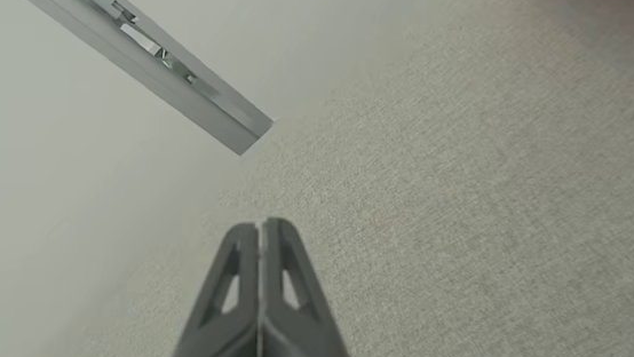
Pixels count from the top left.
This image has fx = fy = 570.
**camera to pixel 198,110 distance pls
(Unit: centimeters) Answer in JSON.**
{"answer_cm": 74.8}

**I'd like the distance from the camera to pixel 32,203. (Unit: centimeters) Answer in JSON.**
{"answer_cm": 79.7}

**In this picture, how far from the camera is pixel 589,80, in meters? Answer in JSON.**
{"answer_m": 0.234}

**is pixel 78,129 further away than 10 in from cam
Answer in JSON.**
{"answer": true}

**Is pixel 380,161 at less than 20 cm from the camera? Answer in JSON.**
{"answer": false}

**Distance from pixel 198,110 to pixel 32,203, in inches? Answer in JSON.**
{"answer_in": 11.6}

